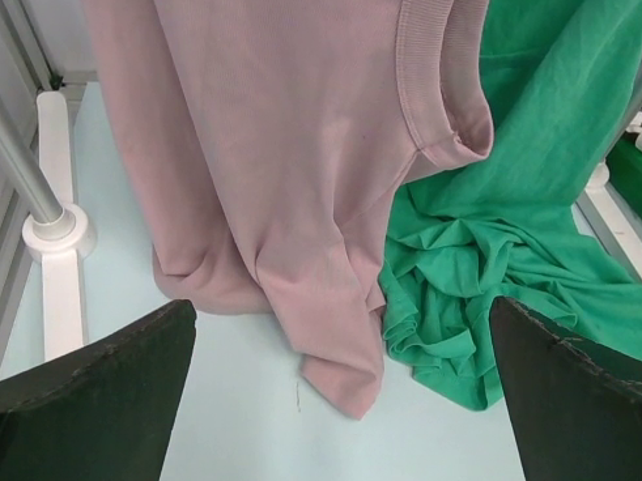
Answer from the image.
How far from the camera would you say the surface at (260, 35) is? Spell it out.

Two hundred ninety-seven millimetres.

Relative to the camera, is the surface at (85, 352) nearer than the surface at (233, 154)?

Yes.

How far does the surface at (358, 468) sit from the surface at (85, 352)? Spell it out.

Three hundred forty-four millimetres.

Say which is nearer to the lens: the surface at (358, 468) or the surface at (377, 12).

The surface at (377, 12).

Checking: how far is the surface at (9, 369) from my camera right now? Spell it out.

Four hundred twenty-six millimetres.

